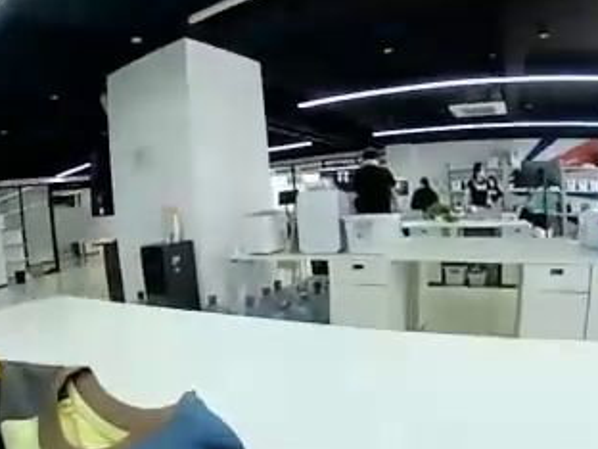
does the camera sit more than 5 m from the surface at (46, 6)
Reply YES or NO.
NO
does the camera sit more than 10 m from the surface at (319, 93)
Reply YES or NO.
NO
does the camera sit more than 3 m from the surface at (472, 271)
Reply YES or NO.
YES
